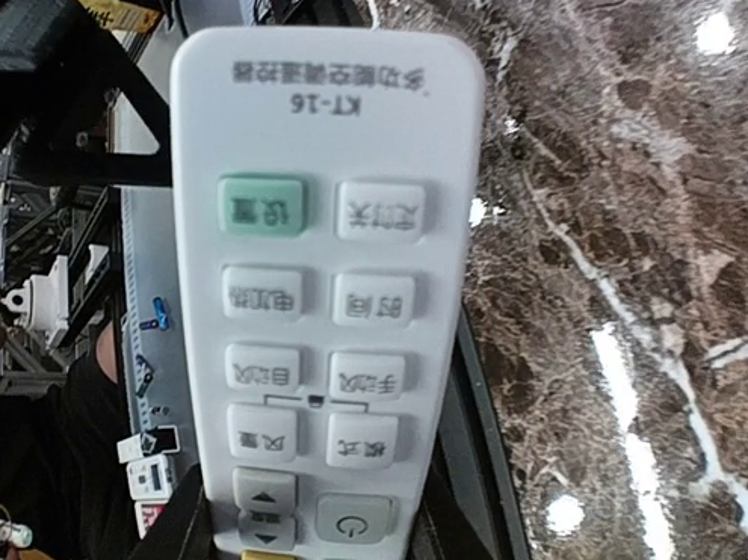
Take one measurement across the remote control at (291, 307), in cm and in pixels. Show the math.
Actual size ≈ 3.5 cm
Edge pixels: (183, 307), (458, 307)
Size in pixels = 458 − 183 = 275 px
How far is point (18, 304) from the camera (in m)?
0.865
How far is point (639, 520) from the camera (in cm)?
16.8
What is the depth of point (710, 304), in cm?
16.3
